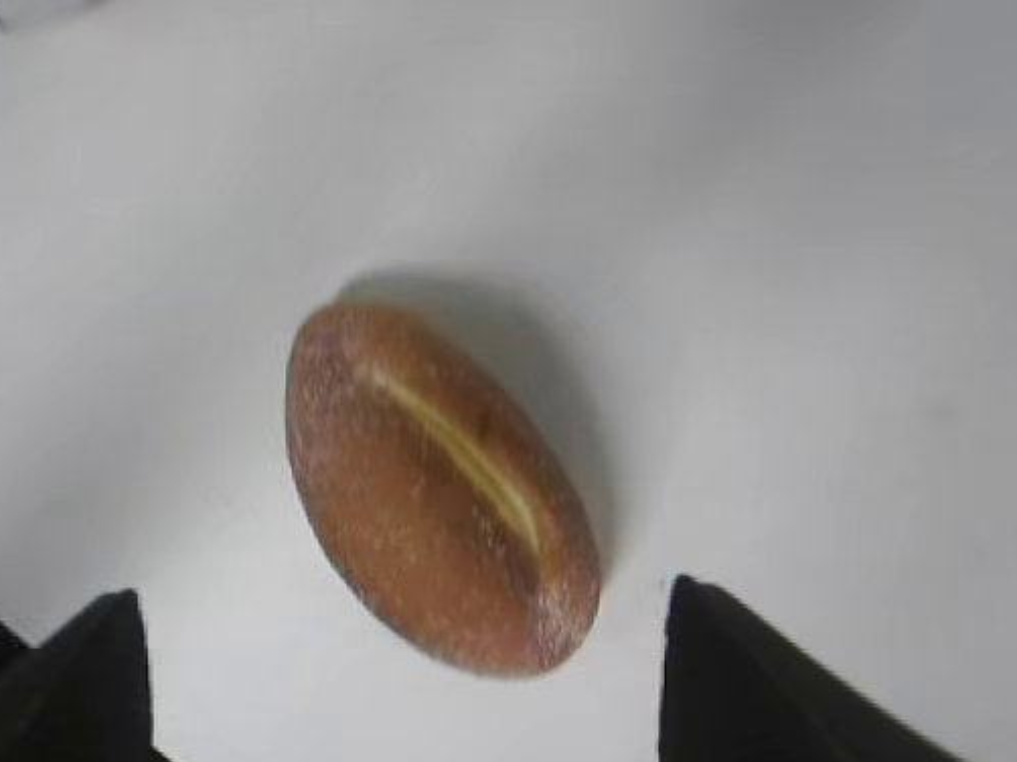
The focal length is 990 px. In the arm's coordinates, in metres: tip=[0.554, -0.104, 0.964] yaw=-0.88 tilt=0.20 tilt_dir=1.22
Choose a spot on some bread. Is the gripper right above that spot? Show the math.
Bread: pixel (442, 489)
Spot straight below the gripper: (444, 430)
Offset right in the image ≈ 0.000 m
Offset up in the image ≈ -0.014 m
Image right, in the arm's axes = (cos(yaw), sin(yaw)) = (cos(-0.88), sin(-0.88)) = (0.637, -0.771)
Image up, in the arm's axes = (-sin(yaw), cos(yaw)) = (0.771, 0.637)
Move = offset right · image right + offset up · image up = 0.000 · (0.637, -0.771) + (-0.014) · (0.771, 0.637) = (-0.011, -0.009) m
Target = tip + move = (0.554, -0.104) + (-0.011, -0.009) = (0.543, -0.113) m
Length of the move = √((-0.011)² + (-0.009)²) = 0.014 m
Lined up (within 0.02 m)? 0.014 < 0.02, so yes
